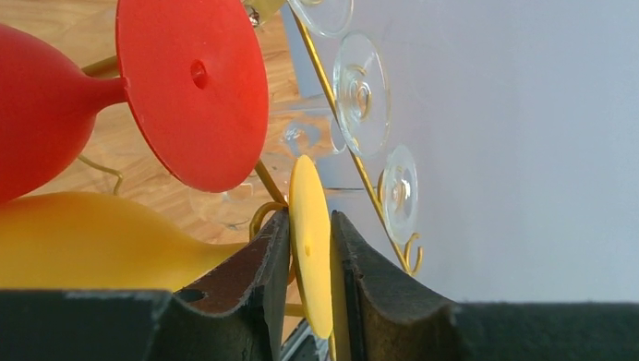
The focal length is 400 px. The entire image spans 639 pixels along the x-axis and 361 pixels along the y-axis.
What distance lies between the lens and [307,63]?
0.87 m

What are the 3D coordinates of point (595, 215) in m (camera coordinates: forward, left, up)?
(0.727, -0.499, -0.063)

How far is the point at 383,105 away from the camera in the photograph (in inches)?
10.02

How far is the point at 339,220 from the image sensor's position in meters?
0.13

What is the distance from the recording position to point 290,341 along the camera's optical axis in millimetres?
751

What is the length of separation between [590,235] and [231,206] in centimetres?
65.1

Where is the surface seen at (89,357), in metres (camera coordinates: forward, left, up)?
(0.031, 0.018, -0.014)

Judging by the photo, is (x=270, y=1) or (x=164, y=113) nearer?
(x=164, y=113)

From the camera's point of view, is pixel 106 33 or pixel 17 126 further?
pixel 106 33

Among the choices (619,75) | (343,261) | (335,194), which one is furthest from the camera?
(335,194)

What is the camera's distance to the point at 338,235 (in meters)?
0.11

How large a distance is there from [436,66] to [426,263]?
427 mm

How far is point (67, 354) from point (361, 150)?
0.21 metres

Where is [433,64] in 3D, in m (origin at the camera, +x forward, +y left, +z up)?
(0.764, -0.219, 0.224)

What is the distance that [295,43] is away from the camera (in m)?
0.86

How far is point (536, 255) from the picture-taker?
791mm

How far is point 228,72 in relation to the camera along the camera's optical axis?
13.7 cm

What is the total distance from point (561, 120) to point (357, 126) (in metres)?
0.62

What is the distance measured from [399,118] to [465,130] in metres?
0.13

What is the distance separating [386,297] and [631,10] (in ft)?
2.55

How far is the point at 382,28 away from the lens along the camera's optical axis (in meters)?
0.78

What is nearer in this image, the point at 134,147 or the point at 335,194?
the point at 134,147

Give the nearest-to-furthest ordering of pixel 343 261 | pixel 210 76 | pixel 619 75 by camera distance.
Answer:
pixel 343 261 → pixel 210 76 → pixel 619 75
